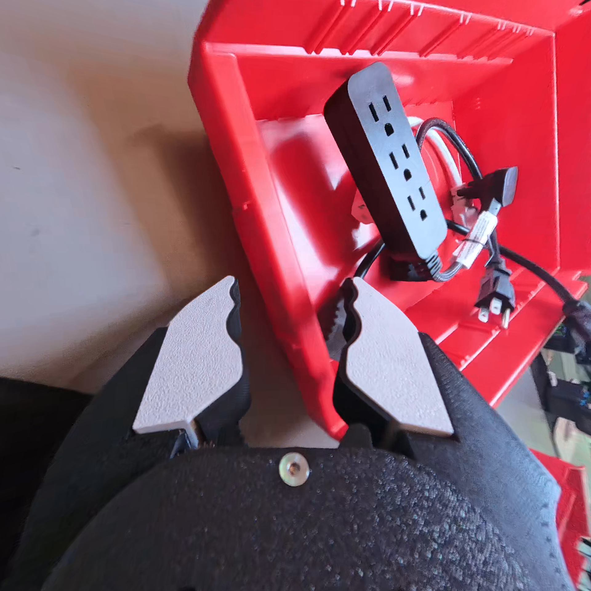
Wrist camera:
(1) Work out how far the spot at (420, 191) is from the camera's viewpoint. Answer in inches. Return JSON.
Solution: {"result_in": 6.4}
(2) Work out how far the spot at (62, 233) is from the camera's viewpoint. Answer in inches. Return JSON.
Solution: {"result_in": 4.7}
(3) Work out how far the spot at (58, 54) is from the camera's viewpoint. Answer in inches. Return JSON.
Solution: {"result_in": 4.5}
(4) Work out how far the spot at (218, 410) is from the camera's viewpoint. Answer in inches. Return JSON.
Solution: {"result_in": 2.6}
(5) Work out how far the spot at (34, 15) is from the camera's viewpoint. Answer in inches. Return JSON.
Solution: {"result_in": 4.3}
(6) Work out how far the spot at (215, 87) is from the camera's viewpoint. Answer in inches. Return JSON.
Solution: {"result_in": 4.0}
